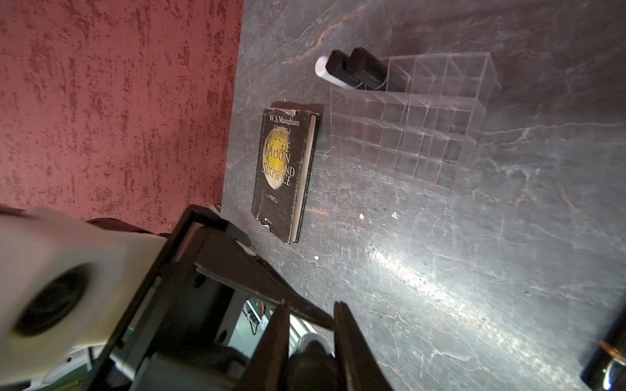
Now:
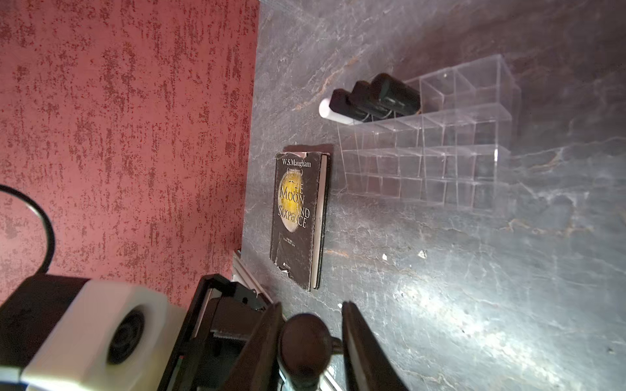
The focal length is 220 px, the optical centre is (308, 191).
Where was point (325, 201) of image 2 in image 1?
[310, 161]
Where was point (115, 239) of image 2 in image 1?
[86, 184]
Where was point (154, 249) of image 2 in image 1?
[129, 197]
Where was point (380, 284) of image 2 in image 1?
[354, 240]
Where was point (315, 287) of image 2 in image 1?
[294, 241]
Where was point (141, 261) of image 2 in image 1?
[116, 208]
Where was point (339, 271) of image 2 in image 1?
[318, 227]
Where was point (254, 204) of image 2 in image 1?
[237, 160]
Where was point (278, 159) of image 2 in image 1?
[265, 115]
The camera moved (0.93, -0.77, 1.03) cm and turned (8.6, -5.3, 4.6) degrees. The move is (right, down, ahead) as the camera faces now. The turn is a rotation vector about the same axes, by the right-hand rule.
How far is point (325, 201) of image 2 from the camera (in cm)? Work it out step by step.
Same point in image 1: (310, 161)
Lens distortion: small
Corrected for the turn = (310, 161) rotated by (-8.6, 5.3, -4.6) degrees = (329, 193)
Parallax in y = 193 − 201 = -8 px, too small to triangulate
Estimated depth ≈ 35.7 cm
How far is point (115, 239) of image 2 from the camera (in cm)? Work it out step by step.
Same point in image 1: (86, 184)
Lens distortion: small
Corrected for the turn = (86, 184) rotated by (-8.6, 5.3, -4.6) degrees = (123, 232)
Parallax in x = 123 − 115 = 8 px, too small to triangulate
Estimated depth ≈ 52.2 cm
